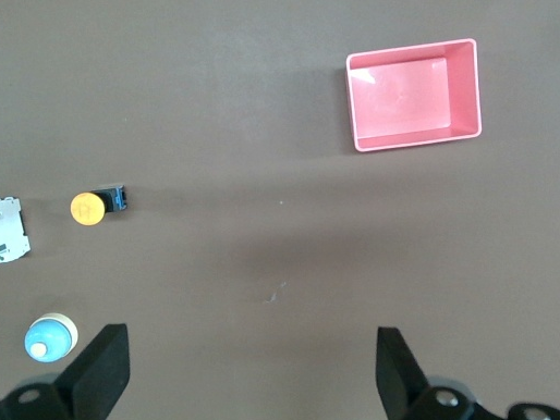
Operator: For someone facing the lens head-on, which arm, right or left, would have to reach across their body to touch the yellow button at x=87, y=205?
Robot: Left
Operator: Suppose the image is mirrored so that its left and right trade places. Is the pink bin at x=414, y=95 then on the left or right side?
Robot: Left
